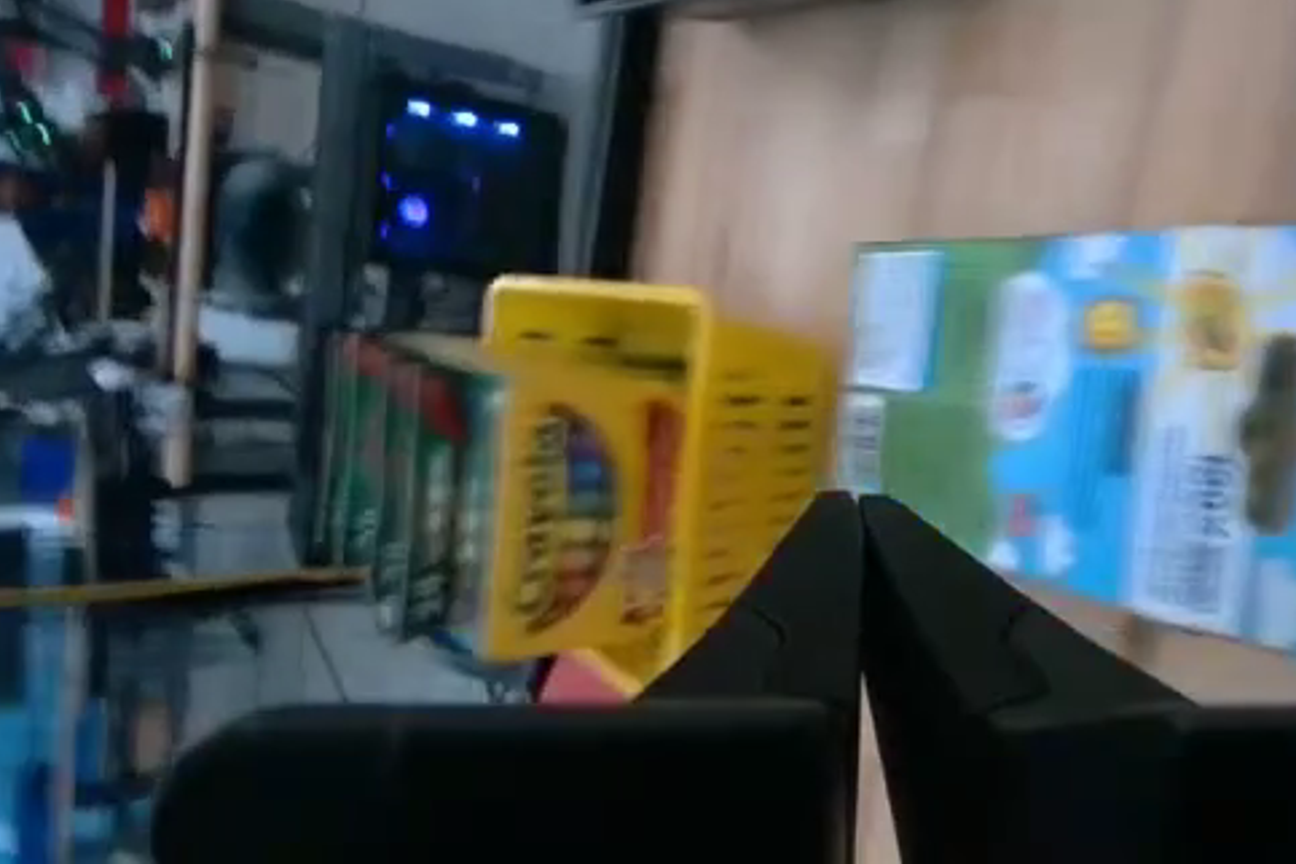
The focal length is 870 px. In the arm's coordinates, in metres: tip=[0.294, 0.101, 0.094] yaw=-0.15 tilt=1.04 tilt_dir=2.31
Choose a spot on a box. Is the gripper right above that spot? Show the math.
Box: pixel (1098, 409)
Spot straight below the gripper: (1180, 553)
Error right in the picture ~ -0.011 m
Error up in the picture ~ 0.029 m
Picture right, in the arm's axes = (cos(yaw), sin(yaw)) = (cos(-0.15), sin(-0.15)) = (0.989, -0.149)
Picture up, in the arm's axes = (-sin(yaw), cos(yaw)) = (0.149, 0.989)
Move = error right * picture right + error up * picture up = -0.011 * (0.989, -0.149) + 0.029 * (0.149, 0.989) = (-0.007, 0.030) m
Target = tip + move = (0.294, 0.101) + (-0.007, 0.030) = (0.287, 0.131) m
Distance to move = sqrt((-0.007)**2 + 0.030**2) = 0.031 m
Lined up (within 0.02 m)? 0.031 >= 0.02, so no
